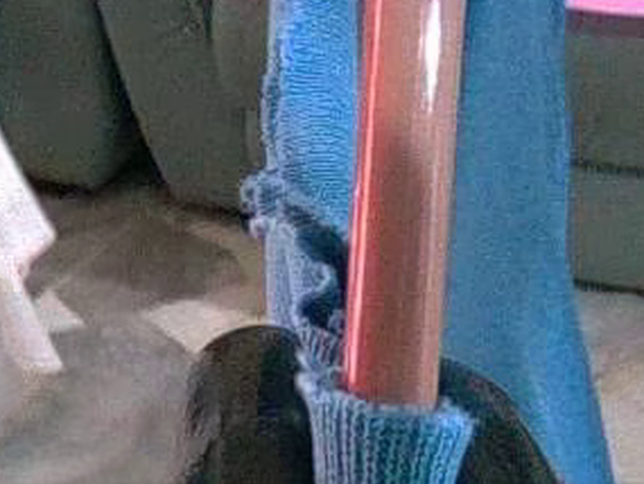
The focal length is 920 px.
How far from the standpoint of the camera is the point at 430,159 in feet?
0.213

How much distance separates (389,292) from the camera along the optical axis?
6.5cm

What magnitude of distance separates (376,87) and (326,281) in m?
0.018

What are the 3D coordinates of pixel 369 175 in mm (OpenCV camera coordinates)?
(3, -5, 66)

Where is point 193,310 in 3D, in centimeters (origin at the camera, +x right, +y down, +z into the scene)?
(-17.6, 9.5, 120.7)

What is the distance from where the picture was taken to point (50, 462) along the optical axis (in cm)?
100.0

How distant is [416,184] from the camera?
6.5cm

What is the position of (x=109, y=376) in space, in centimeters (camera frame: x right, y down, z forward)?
(-26.9, 17.0, 111.2)

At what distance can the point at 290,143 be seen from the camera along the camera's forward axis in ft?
0.290

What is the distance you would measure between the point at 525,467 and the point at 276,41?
1.90 inches

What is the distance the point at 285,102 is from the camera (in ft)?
0.294

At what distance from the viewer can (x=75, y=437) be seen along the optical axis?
1.030m

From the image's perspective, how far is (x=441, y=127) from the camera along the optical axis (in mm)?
66

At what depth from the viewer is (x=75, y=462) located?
3.277ft
